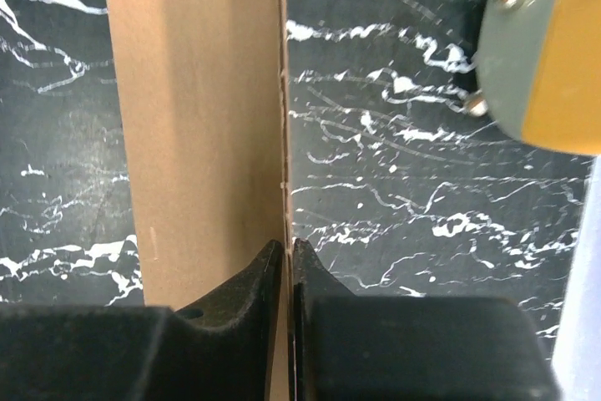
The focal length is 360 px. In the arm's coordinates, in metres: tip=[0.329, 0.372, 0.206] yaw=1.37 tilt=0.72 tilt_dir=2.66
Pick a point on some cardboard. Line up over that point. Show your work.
Cardboard: at (196, 48)
Where the gripper would land: (245, 186)
Offset right in the image ~ -0.031 m
Offset up in the image ~ 0.078 m
Image right, in the arm's axes = (cos(yaw), sin(yaw)) = (cos(1.37), sin(1.37)) = (0.199, 0.980)
Image up, in the arm's axes = (-sin(yaw), cos(yaw)) = (-0.980, 0.199)
Move = offset right * image right + offset up * image up = -0.031 * (0.199, 0.980) + 0.078 * (-0.980, 0.199) = (-0.083, -0.015) m
Goal = tip + move = (0.329, 0.372) + (-0.083, -0.015) = (0.246, 0.357) m
Distance to move = sqrt((-0.083)**2 + (-0.015)**2) = 0.084 m
Lined up already (within 0.02 m)? 0.084 >= 0.02, so no
